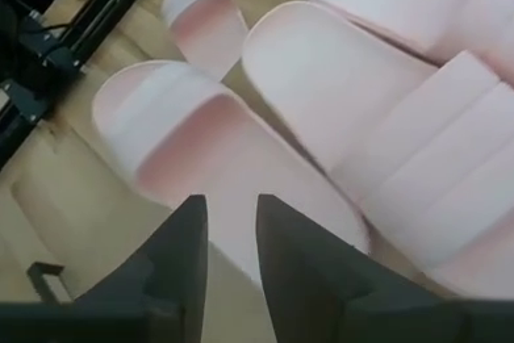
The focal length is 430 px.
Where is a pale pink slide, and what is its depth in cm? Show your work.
Pixel: (479, 185)
Endpoints: (381, 231), (502, 81)
Span in the image = sqrt((502 - 381)^2 + (231 - 81)^2) = 193 px
Real span ≈ 9.5 cm
Distance from the camera = focal length * real span / span in the image = 430 * 9.5 / 193 = 21.2 cm
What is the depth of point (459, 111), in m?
0.209
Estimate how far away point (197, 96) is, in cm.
29.1
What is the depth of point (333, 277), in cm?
6.6
